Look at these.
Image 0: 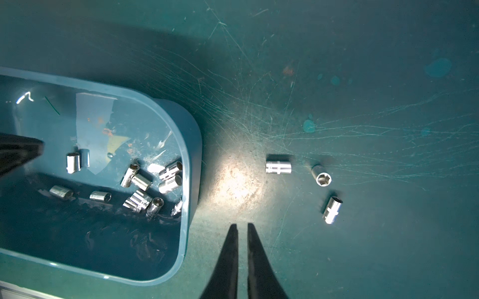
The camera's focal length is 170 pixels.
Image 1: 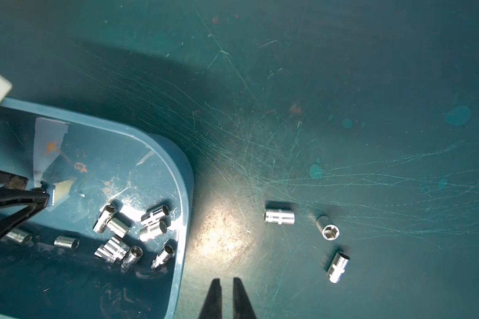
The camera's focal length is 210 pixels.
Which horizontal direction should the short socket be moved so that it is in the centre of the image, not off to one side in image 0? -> right
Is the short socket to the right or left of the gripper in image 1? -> left
